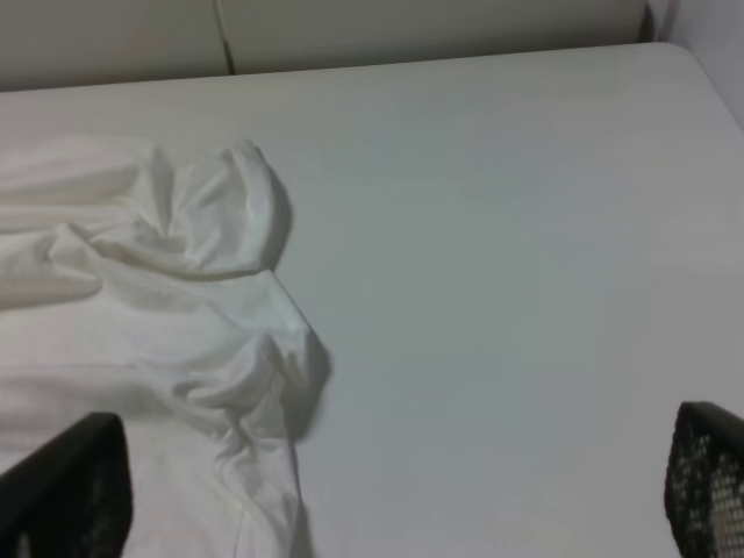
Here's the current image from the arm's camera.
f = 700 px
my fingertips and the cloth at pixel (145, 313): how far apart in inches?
That's about 14.8 inches.
